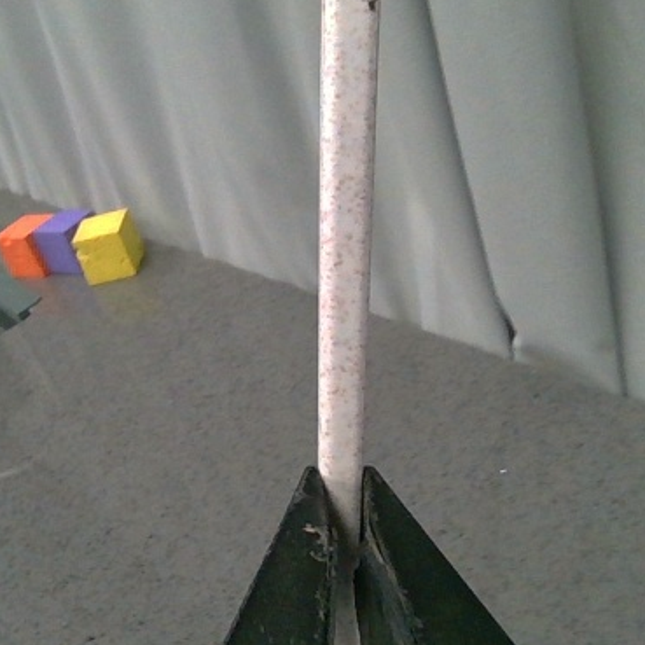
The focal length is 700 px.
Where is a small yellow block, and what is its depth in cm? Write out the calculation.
Pixel: (107, 240)
Edges: (100, 214), (117, 278)
Span in pixels = √((117 - 100)² + (278 - 214)²) = 66 px
Real span ≈ 7.9 cm
Distance = focal length · real span / span in pixels = 700 · 7.9 / 66 = 83.8 cm
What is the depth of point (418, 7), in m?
0.397
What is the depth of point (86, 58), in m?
0.729
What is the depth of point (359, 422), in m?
0.090
